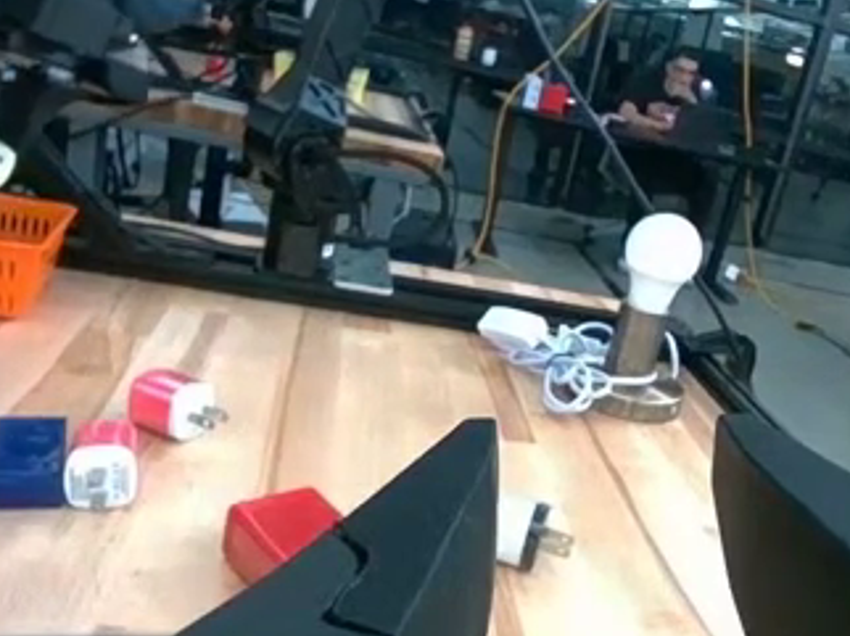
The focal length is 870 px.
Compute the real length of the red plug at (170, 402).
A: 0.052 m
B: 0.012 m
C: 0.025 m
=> A
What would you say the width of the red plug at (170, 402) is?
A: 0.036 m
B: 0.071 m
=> A
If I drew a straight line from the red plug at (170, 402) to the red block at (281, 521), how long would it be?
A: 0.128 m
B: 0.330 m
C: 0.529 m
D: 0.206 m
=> A
